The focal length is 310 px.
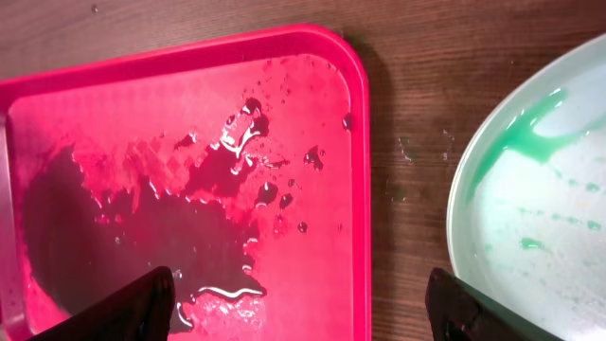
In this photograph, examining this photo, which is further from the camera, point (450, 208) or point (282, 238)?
point (282, 238)

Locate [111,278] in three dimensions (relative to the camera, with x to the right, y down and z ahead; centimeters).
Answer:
(-17.9, 10.4, 28.9)

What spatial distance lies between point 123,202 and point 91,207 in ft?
0.14

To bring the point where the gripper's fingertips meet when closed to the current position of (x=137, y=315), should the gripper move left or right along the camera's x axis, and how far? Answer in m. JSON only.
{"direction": "left", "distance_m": 0.039}

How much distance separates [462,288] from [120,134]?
0.29 m

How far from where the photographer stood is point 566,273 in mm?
159

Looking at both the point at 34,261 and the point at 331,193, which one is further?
the point at 34,261

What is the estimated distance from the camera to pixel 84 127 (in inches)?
11.33

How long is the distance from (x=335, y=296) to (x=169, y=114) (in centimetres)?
19.1

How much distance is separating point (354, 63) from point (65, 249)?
13.11 inches

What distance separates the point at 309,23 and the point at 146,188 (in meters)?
0.19

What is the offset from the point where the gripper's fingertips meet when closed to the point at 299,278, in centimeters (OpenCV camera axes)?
(0.0, 4.3, 12.4)

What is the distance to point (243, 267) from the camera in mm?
235

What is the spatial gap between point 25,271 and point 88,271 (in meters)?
0.10

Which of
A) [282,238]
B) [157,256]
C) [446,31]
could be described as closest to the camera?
[446,31]

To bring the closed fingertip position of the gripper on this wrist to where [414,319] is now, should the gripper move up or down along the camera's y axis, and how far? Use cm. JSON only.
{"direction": "down", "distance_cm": 6.0}

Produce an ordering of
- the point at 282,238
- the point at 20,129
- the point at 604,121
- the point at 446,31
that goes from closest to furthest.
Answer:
the point at 604,121 < the point at 446,31 < the point at 282,238 < the point at 20,129

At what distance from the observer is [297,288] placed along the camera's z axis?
0.721ft

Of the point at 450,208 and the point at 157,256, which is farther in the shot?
the point at 157,256

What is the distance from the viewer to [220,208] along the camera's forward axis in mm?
239

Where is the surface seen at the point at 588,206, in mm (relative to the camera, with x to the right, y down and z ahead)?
(146, 19, 154)

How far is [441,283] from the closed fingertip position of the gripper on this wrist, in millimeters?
41

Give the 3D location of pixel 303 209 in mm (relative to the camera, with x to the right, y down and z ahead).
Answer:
(2, 28, 215)

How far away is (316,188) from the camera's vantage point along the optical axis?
0.690ft

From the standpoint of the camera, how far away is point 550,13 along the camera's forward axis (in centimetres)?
16.0

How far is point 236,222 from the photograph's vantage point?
9.23 inches

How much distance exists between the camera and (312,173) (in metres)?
0.21
